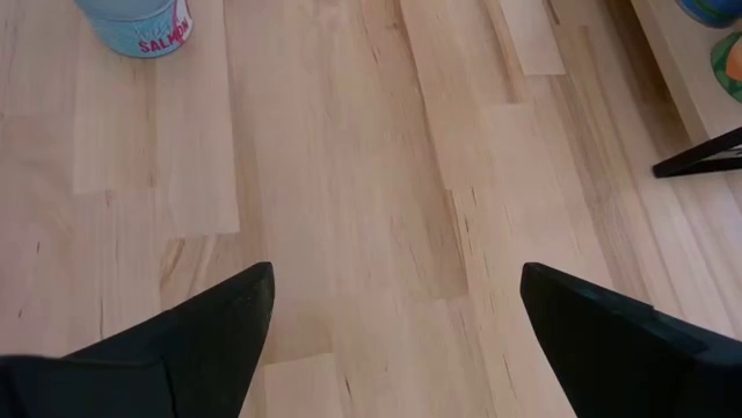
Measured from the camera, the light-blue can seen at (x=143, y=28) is 23.0 cm away.
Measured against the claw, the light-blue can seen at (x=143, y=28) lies left.
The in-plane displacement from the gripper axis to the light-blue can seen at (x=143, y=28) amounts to 15.1 cm left and 8.1 cm up.
